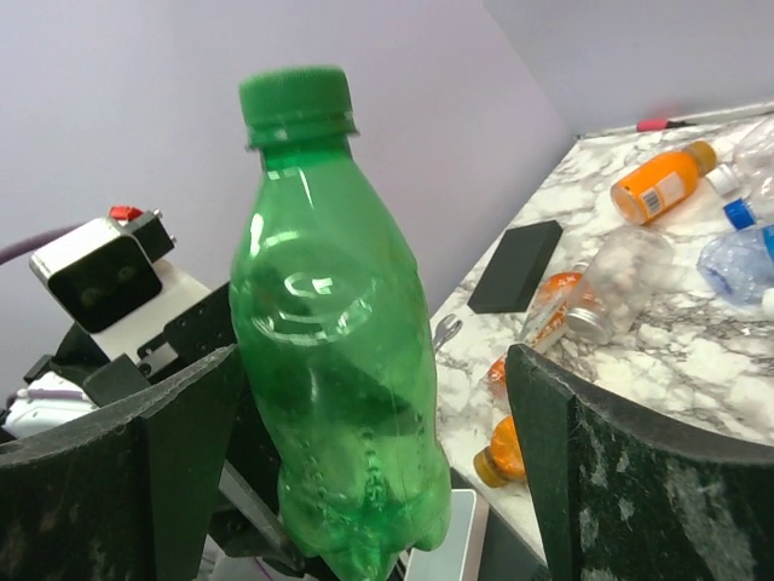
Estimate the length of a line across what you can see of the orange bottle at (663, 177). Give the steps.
Real span ≈ 6.1 cm
Edge pixels: (652, 160), (680, 201)
Apparent span = √((680 - 652)² + (201 - 160)²) = 50 px
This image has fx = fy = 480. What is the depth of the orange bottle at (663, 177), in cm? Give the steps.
Distance = focal length · real span / apparent span = 480 · 6.1 / 50 = 58.6 cm
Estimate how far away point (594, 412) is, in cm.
8.8
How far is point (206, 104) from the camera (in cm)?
68.0
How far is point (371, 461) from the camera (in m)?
0.136
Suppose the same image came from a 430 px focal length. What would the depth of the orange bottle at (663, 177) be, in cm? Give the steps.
Distance = focal length · real span / apparent span = 430 · 6.1 / 50 = 52.5 cm
